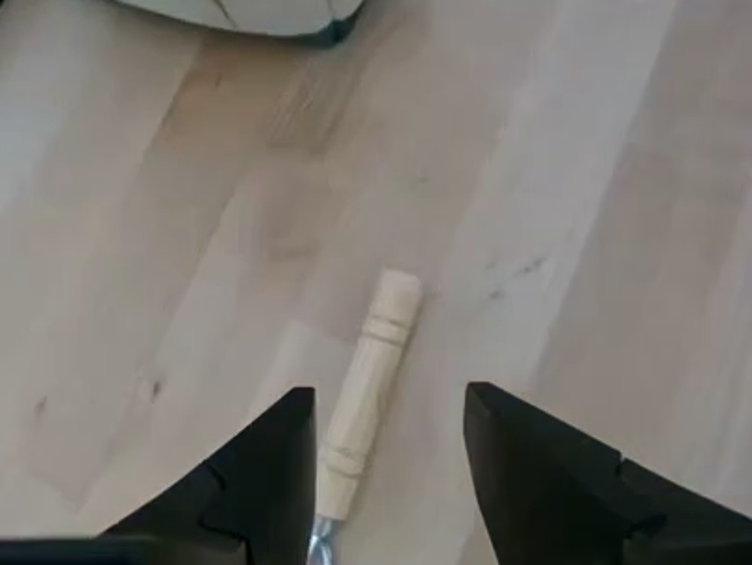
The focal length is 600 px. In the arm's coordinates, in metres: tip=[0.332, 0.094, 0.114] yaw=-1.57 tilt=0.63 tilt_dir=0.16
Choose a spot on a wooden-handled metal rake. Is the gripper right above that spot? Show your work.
Wooden-handled metal rake: pixel (362, 404)
Where the gripper would land: (395, 437)
Gap right in the picture ≈ -0.012 m
Gap up in the picture ≈ 0.011 m
Picture right, in the arm's axes = (cos(yaw), sin(yaw)) = (cos(-1.57), sin(-1.57)) = (0.001, -1.000)
Picture up, in the arm's axes = (-sin(yaw), cos(yaw)) = (1.000, 0.001)
Move = gap right × picture right + gap up × picture up = -0.012 × (0.001, -1.000) + 0.011 × (1.000, 0.001) = (0.011, 0.012) m
Goal = tip + move = (0.332, 0.094) + (0.011, 0.012) = (0.343, 0.106) m
Length of the move = √(0.011² + 0.012²) = 0.016 m
Lined up (within 0.02 m)? 0.016 < 0.02, so yes
